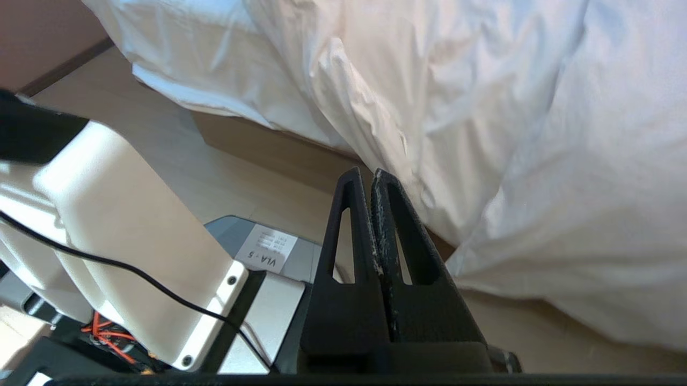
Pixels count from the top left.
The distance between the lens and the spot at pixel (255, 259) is 688 mm.
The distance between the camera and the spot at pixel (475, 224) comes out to 557 mm.
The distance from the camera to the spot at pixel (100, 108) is 1393 mm.
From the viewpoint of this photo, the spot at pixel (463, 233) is 568 mm away.
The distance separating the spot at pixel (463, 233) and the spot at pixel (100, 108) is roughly 1501 mm.
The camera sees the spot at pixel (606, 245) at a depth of 451 mm.
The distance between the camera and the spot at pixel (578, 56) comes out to 412 mm.
